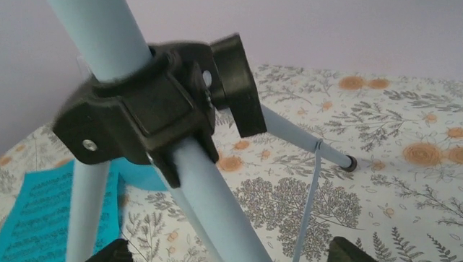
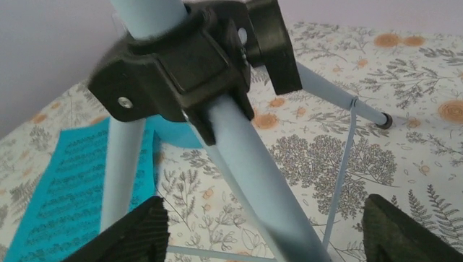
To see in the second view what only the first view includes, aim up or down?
up
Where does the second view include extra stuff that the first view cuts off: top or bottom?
bottom
